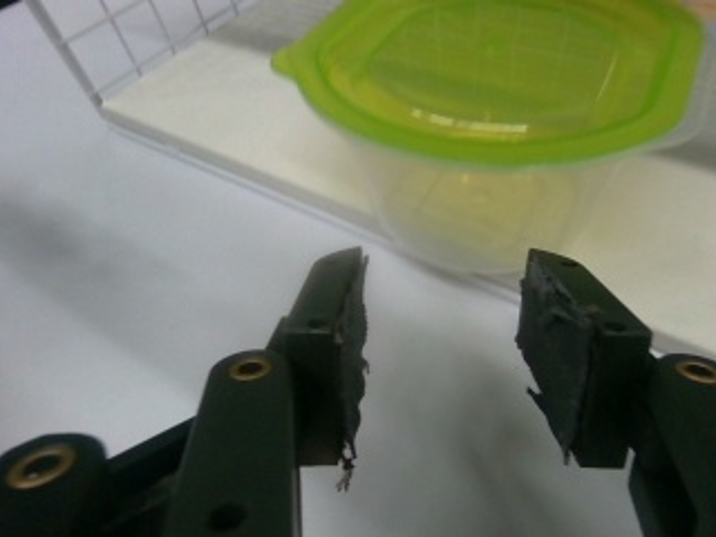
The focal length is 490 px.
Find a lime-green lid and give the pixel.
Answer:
(497, 68)

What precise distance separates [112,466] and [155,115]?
0.217 m

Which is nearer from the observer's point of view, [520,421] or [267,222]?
[520,421]

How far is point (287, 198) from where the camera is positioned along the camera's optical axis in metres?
0.211

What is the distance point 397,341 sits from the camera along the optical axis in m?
0.163

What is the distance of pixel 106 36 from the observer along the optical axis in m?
0.340

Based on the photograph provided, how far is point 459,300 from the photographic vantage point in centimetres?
16.9

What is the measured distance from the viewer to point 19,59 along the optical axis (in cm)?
33.5

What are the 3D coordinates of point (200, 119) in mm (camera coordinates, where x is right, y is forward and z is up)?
(-75, 237, 71)

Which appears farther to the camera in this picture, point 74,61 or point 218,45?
point 218,45

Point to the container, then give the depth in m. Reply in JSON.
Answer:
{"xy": [482, 211], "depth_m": 0.177}

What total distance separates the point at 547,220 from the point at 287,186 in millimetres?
104

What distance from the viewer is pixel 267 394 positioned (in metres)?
0.067

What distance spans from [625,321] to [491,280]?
0.094m

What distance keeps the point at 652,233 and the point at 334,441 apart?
0.452ft

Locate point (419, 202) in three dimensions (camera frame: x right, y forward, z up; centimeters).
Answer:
(2.4, 18.4, 2.5)

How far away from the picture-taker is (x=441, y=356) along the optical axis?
0.515 feet

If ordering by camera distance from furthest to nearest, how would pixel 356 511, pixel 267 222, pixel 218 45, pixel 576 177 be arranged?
1. pixel 218 45
2. pixel 267 222
3. pixel 576 177
4. pixel 356 511

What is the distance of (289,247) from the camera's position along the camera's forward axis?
197mm
